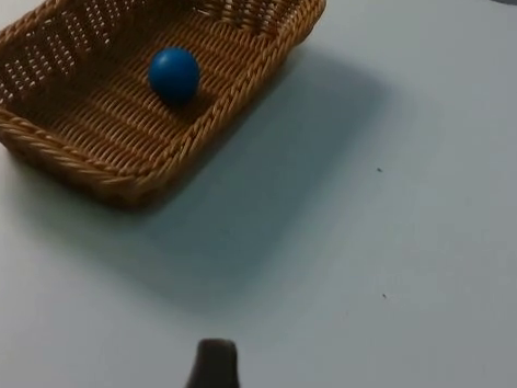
Photographed from the same distance, which would take up more pixels in the image, the blue ball or the basket @ (56, 83)? the basket
Standing equally far from each, which of the basket @ (56, 83) or the blue ball would call for the longer focal length to fill the shot? the blue ball
Would swinging the camera right bring the blue ball closer to the middle of the image? no
Turning the image 90 degrees counterclockwise, in which half would the basket @ (56, 83) land, top or bottom? bottom
